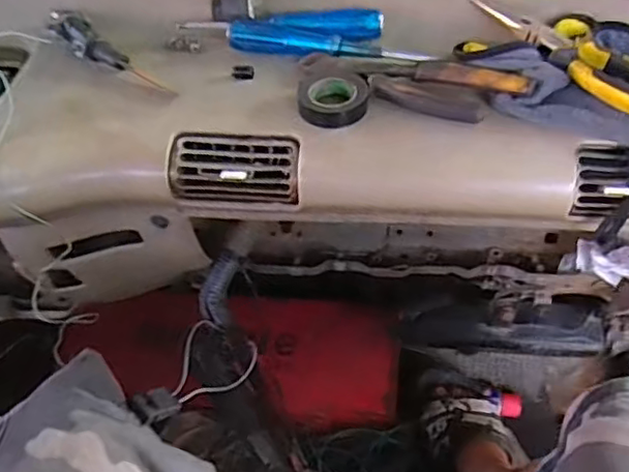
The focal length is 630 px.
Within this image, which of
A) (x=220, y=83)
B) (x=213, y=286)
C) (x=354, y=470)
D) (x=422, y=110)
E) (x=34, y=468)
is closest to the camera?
(x=34, y=468)

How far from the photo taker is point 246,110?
1.780 feet

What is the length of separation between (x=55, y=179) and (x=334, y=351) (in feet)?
1.587

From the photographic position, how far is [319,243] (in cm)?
70.7

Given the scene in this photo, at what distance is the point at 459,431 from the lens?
2.726ft

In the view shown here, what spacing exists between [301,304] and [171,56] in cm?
39.8

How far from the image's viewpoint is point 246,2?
22.79 inches

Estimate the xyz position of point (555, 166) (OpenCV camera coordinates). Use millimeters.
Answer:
(185, -54, 480)

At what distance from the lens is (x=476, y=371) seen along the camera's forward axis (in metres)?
0.949

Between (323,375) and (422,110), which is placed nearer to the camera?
(422,110)

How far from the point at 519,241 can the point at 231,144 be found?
0.329 m

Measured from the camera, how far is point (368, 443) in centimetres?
84.8

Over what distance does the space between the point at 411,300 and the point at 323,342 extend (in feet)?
0.475

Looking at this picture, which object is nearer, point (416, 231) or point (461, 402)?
point (416, 231)

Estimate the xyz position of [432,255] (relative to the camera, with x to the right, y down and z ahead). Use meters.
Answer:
(0.129, 0.021, 0.683)

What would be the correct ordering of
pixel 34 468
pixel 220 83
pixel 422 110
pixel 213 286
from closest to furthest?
pixel 34 468 < pixel 422 110 < pixel 220 83 < pixel 213 286

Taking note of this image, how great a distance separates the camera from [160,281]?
0.704 metres

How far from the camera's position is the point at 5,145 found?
0.521m

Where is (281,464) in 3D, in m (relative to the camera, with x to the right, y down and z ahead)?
(-0.038, 0.269, 0.740)

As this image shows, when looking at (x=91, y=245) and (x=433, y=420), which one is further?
(x=433, y=420)

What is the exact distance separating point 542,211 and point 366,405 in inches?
18.09

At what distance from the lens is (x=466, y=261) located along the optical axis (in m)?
0.676
